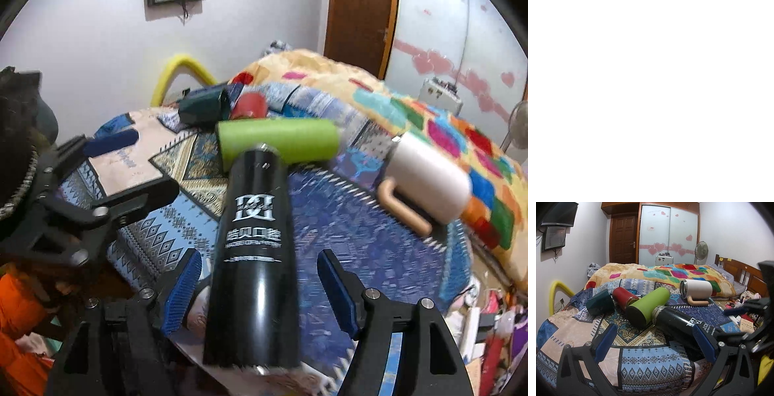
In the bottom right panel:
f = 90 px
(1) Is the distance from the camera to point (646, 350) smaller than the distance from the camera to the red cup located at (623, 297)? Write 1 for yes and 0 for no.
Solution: 1
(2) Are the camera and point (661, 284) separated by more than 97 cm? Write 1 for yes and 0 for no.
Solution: 0
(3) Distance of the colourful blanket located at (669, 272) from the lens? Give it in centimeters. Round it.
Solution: 84
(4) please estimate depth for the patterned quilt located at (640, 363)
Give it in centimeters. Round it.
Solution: 14
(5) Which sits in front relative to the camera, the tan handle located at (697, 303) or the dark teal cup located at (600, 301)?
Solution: dark teal cup
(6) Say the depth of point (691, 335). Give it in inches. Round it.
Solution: 6
